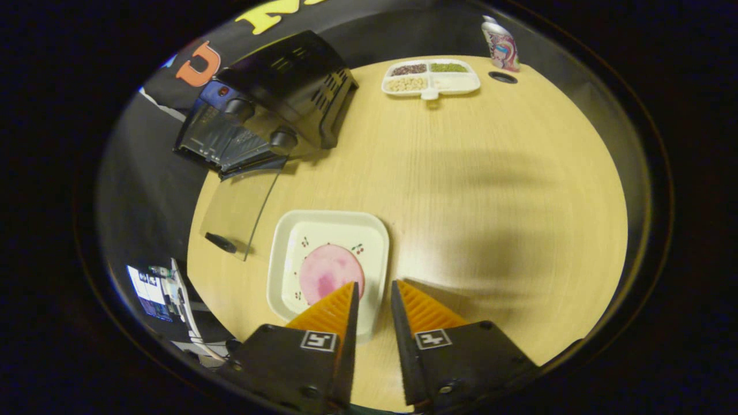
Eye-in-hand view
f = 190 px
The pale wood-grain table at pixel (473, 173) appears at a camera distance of 7 inches.
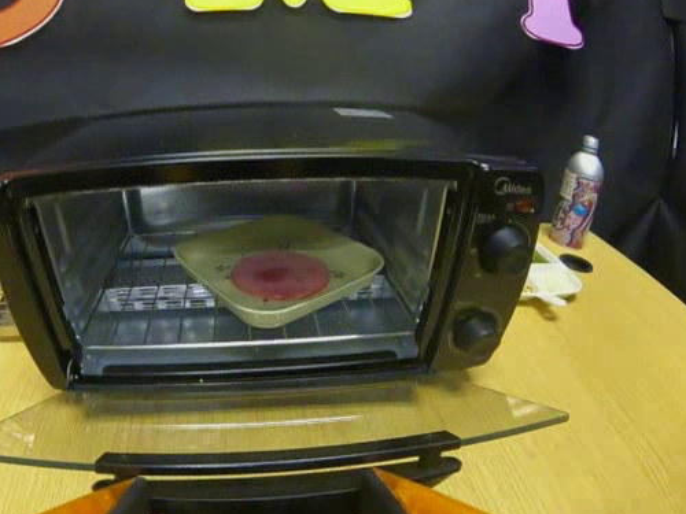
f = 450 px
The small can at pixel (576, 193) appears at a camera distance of 21 inches.
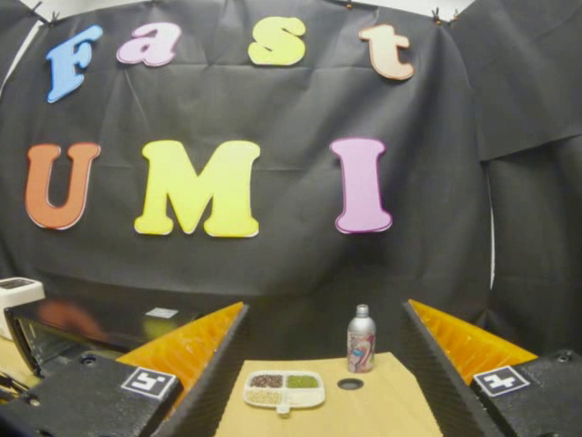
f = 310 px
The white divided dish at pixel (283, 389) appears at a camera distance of 21 inches.
